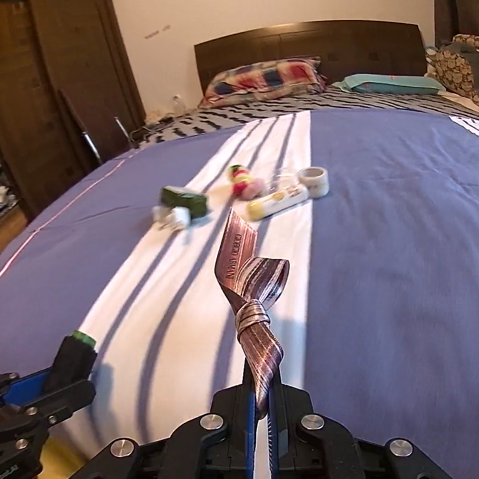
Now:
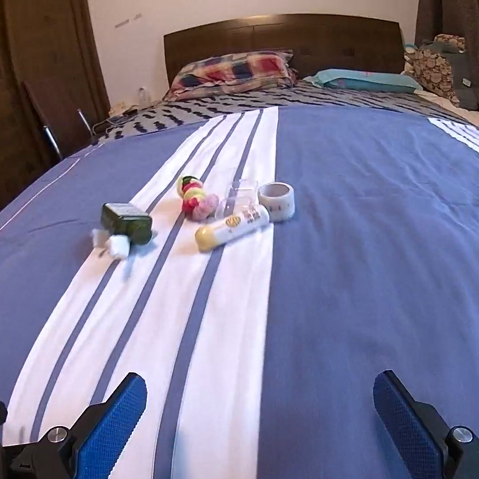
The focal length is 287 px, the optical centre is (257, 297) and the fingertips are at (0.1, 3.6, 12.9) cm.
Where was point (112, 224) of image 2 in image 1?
[172, 202]
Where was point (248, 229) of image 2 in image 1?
[290, 203]
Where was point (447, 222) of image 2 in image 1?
[460, 197]
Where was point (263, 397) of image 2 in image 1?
[308, 313]
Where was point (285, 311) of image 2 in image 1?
[324, 257]
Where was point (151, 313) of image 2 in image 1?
[210, 265]
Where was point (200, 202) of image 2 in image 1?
[249, 184]
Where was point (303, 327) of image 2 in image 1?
[338, 268]
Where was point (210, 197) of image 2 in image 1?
[256, 180]
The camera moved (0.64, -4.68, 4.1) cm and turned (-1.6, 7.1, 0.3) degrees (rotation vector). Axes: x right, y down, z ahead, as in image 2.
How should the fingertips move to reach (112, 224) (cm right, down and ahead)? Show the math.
In image 1: (172, 202)
Lens distortion: significant, but it mostly cancels in the depth
With the camera's turn undone = (172, 202) rotated by (1.6, -7.1, -0.3) degrees = (130, 189)
Disparity in y = 189 - 224 = -35 px
Pixels from centre = 189 - 297 = -108 px
Depth = (focal length * move down - pixels from centre * move ahead) / disparity = (287 * (-4.68) - (-108) * 4.1) / (-35) = (-1343.16 - (-442.8)) / (-35) = -900.36 / (-35) = 25.7 cm
Right of the camera ≈ -14.7 cm
Down from the camera ≈ -7.4 cm
Offset = (right, down, depth) - fingertips = (-14.7, -7.4, 25.7) - (0.1, 3.6, 12.9) = (-14.8, -11.0, 12.8) cm
Would the fingertips close on that exact spot? no
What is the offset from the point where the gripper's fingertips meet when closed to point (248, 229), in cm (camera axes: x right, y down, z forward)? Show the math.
In image 1: (290, 203)
Lens distortion: too large to triangulate
Estimated depth ≈ 24.8 cm
Right of the camera = (x - centre x) * depth / focal length = (248 - 257) * 24.8 / 287 = -0.8 cm
Down from the camera = (y - centre y) * depth / focal length = (229 - 297) * 24.8 / 287 = -5.9 cm
Offset = (right, down, depth) - fingertips = (-0.8, -5.9, 24.8) - (0.1, 3.6, 12.9) = (-0.9, -9.5, 11.9) cm
Would the fingertips close on that exact spot? no
